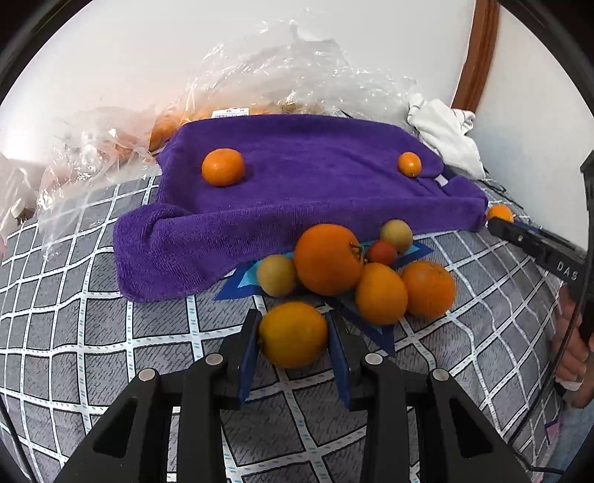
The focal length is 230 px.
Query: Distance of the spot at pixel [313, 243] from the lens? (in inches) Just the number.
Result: 4.8
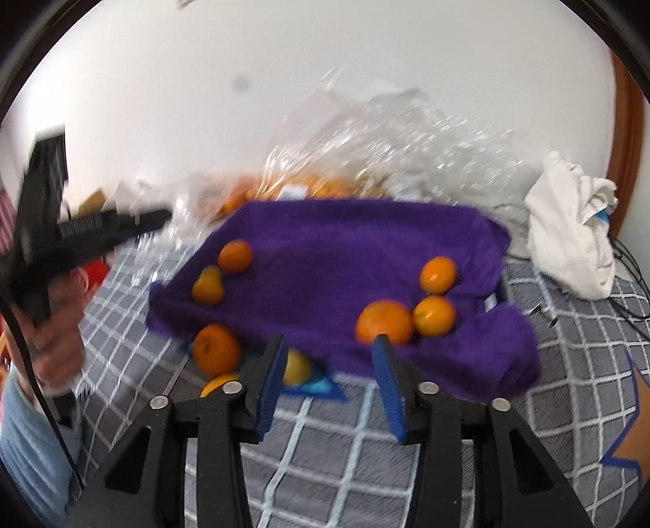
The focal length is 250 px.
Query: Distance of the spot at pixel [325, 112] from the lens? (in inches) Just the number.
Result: 13.6
